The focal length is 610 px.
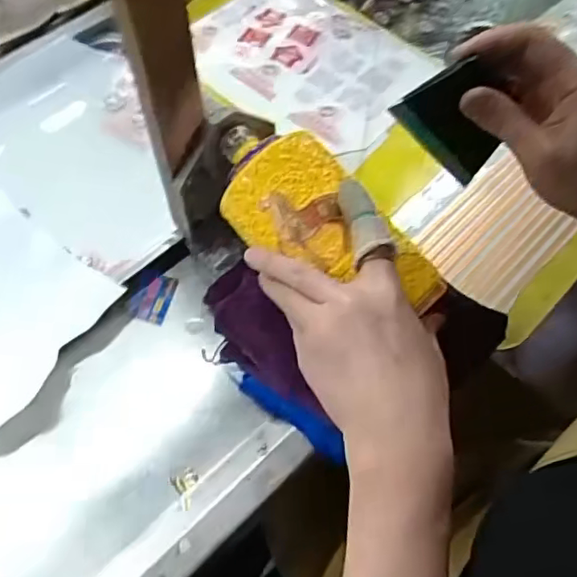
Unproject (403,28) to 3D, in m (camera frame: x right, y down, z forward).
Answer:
(0.154, -0.346, 0.812)

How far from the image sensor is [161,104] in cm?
39.4

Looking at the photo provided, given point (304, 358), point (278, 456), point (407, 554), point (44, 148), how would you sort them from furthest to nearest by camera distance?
1. point (44, 148)
2. point (278, 456)
3. point (304, 358)
4. point (407, 554)

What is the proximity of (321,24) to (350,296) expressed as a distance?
45.0cm

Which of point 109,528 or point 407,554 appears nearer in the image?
point 407,554

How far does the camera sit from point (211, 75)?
642mm

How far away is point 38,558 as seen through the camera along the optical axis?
0.834 meters

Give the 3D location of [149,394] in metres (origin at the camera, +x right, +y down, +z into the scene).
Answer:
(-0.197, 0.149, 0.861)

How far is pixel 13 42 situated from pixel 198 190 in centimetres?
32.6

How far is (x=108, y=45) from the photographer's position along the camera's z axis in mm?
647

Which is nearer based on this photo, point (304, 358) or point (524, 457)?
point (304, 358)

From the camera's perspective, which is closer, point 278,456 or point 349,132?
point 278,456

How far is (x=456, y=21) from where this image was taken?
2.781 ft

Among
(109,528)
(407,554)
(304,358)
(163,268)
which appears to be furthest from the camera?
(109,528)

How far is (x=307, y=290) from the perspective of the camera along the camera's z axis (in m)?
0.380

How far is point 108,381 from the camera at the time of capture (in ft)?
2.737

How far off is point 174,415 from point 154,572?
0.481 meters

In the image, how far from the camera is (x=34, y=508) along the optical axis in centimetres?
83.3

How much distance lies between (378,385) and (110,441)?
2.065 feet

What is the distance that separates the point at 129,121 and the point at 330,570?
46.8 cm

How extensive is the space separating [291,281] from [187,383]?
524mm

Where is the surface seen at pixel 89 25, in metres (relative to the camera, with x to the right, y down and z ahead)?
(-0.210, -0.278, 0.644)

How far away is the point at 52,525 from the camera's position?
0.842 meters
